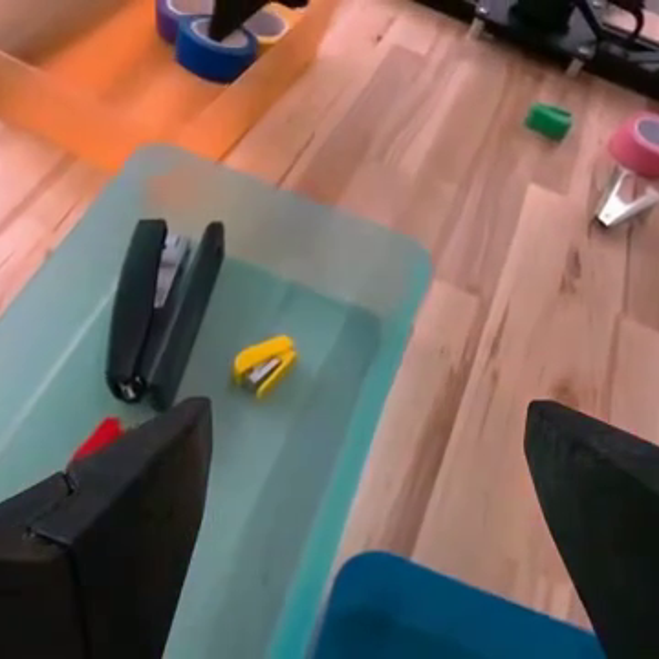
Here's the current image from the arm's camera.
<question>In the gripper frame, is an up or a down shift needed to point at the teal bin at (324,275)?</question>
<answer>down</answer>
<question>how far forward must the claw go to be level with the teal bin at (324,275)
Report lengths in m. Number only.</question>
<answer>0.291</answer>
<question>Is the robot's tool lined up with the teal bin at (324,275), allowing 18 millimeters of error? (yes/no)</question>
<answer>No.</answer>
